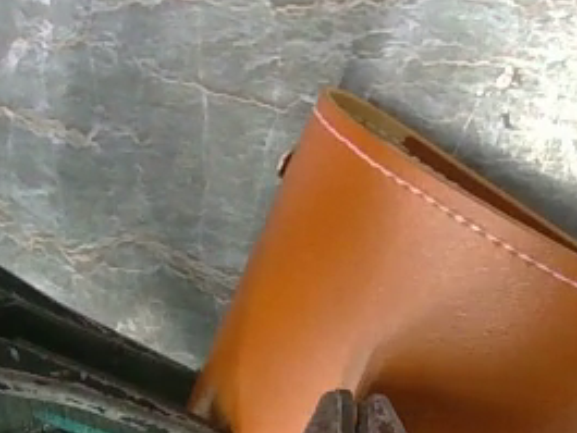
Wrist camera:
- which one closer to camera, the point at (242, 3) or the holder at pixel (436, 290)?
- Pretty sure it's the holder at pixel (436, 290).
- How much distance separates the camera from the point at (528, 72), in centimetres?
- About 14.5 cm.
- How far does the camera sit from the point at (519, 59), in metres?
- The point at (519, 59) sits about 0.146 m away.
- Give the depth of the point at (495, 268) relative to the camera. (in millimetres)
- Looks like 134 mm.
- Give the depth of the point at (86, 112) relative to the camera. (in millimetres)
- 208 mm.
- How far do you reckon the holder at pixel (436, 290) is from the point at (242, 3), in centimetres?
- Approximately 7.5 cm.
